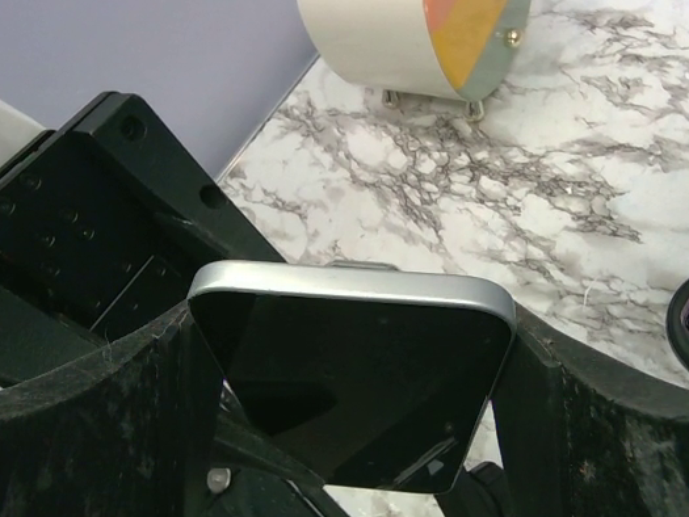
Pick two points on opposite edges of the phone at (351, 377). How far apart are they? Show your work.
True size ≈ 6.5 cm
Opposite edges: (220, 367), (492, 388)
Apparent size = √((492 - 220)² + (388 - 367)²) = 273 px
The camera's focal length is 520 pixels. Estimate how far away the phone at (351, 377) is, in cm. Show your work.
Distance from the camera = focal length · true size / apparent size = 520 · 6.5 / 273 = 12.4 cm
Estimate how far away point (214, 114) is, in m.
0.789
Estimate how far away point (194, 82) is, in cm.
74.5
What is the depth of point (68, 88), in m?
0.632
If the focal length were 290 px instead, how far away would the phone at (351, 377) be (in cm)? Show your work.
Distance from the camera = focal length · true size / apparent size = 290 · 6.5 / 273 = 6.9 cm
